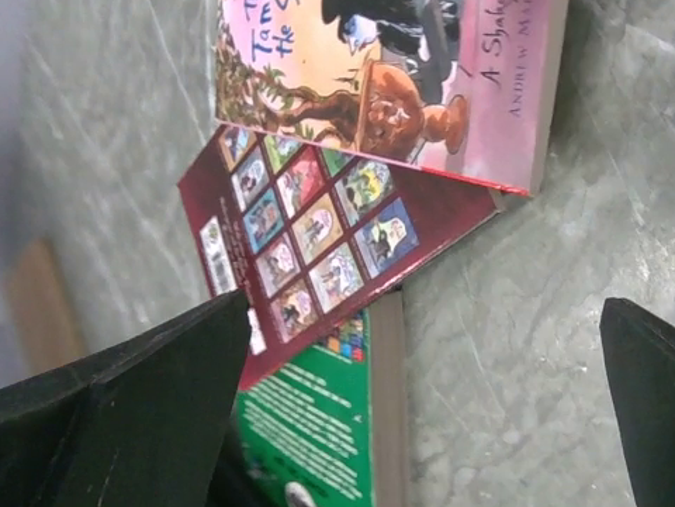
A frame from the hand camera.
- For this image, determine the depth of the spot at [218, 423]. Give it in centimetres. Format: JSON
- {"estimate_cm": 13.6}
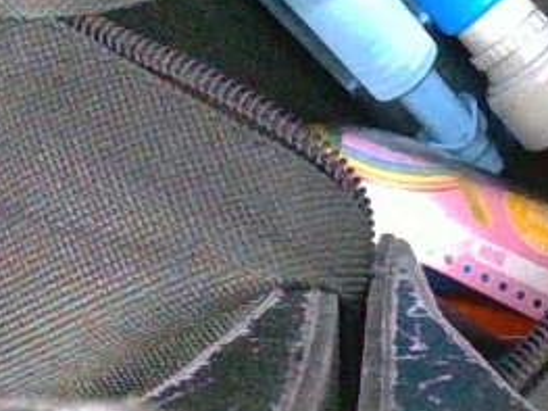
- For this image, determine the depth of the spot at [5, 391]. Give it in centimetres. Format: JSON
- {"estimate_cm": 14.0}
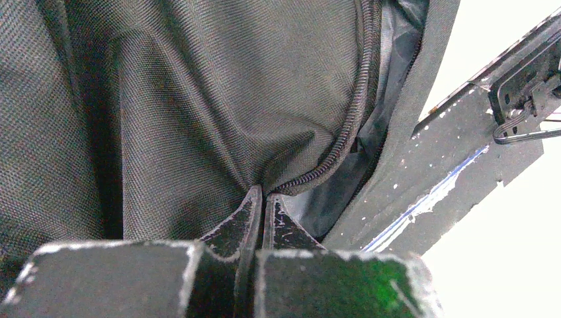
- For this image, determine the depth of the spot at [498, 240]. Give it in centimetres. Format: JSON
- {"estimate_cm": 32.5}
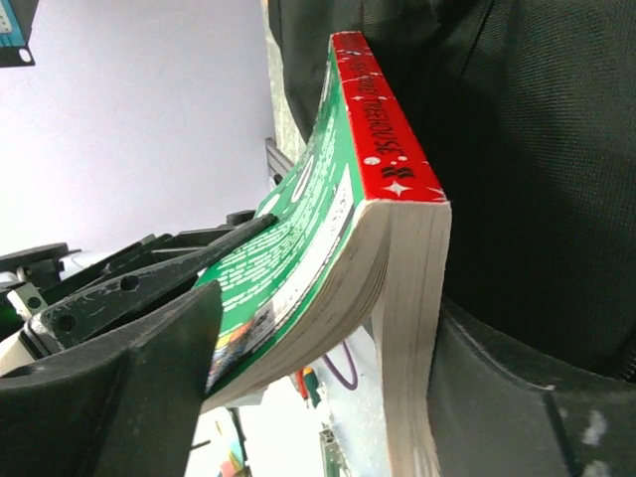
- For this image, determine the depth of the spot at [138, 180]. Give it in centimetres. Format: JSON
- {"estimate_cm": 76.9}
